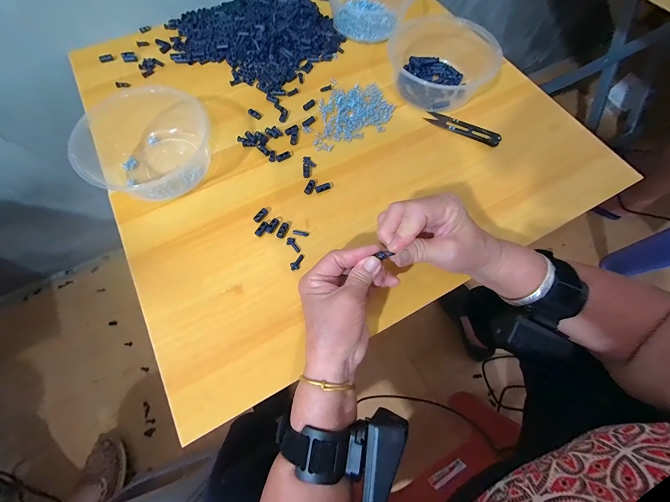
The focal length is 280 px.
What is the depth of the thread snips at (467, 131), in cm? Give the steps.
Edge pixels: (425, 117), (499, 142)
Actual span ≈ 10.5 cm
Apparent span = √((499 - 425)² + (142 - 117)²) = 78 px
Distance = focal length · actual span / apparent span = 280 · 10.5 / 78 = 37.7 cm
